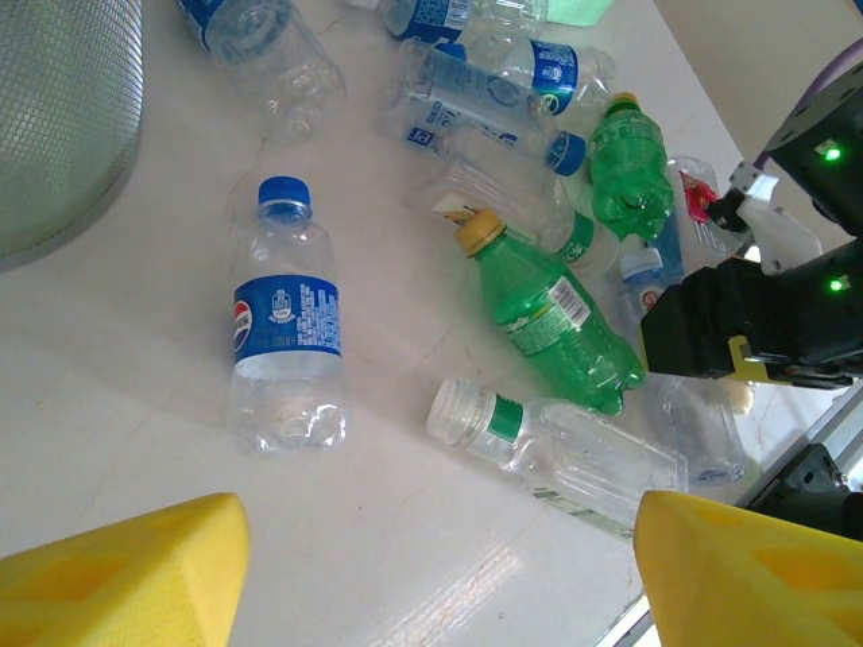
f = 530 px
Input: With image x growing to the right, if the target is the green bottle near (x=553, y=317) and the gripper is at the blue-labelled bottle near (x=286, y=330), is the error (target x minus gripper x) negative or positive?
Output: positive
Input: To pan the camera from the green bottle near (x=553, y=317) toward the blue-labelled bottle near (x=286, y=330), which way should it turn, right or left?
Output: left
